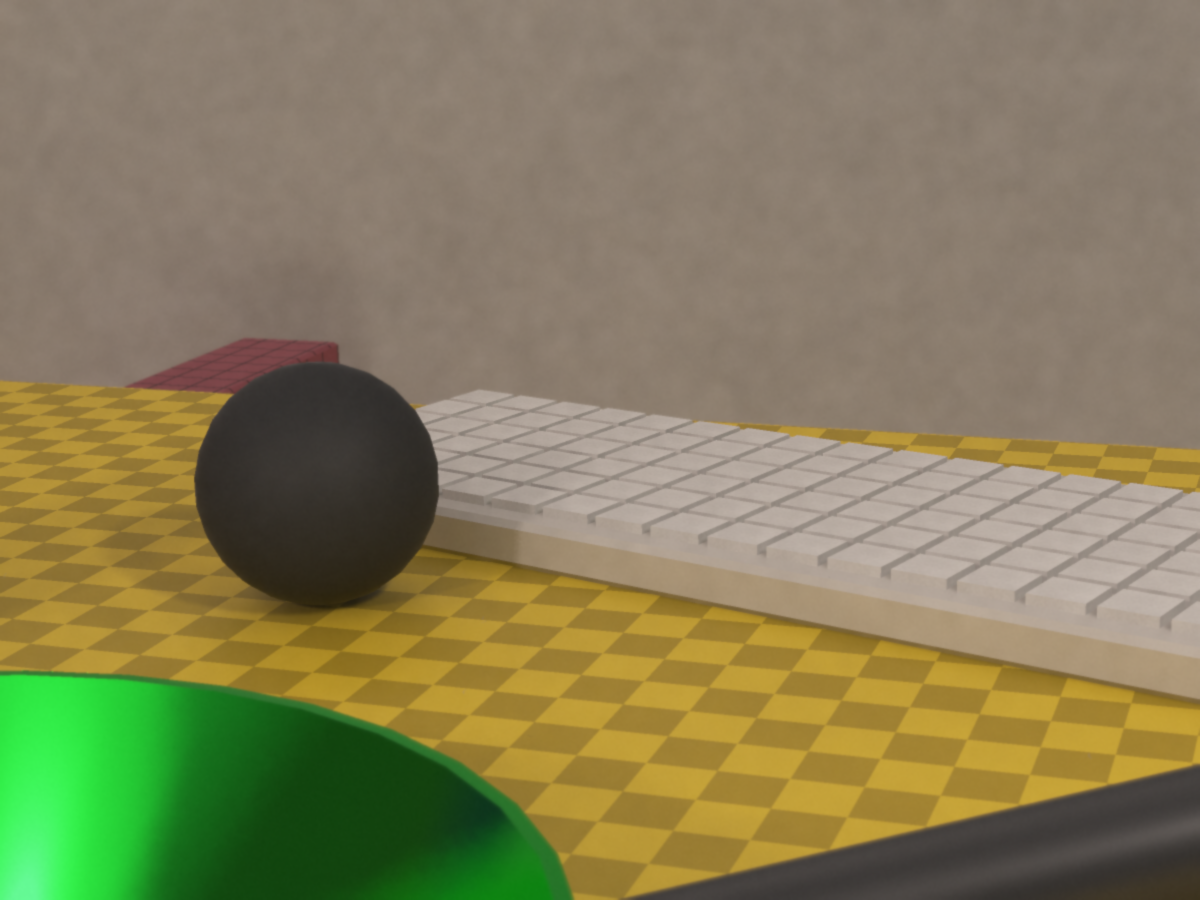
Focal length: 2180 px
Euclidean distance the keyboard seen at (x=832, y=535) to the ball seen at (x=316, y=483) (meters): 0.14
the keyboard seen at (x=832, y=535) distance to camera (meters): 0.60
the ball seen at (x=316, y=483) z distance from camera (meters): 0.57
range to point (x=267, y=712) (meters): 0.40
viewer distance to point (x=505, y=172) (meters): 2.67
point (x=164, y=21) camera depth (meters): 2.61
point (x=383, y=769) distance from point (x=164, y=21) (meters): 2.35
